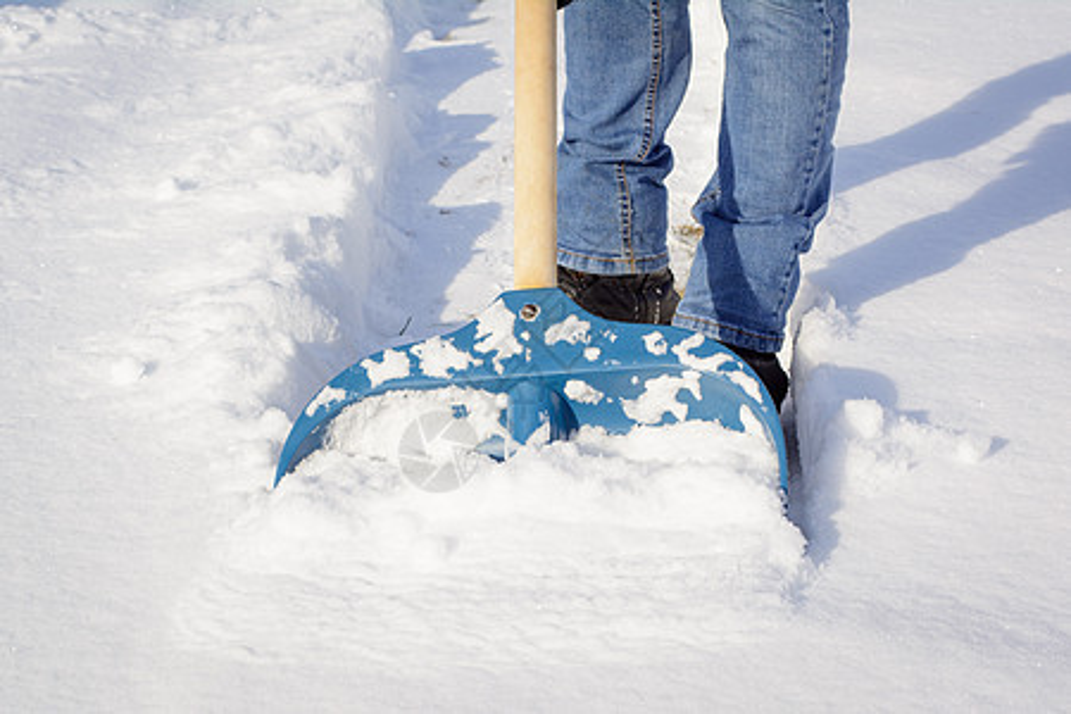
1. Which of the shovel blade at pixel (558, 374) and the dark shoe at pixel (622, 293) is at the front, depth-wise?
the shovel blade
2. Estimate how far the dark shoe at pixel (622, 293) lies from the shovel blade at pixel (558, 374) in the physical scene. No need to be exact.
0.28 metres
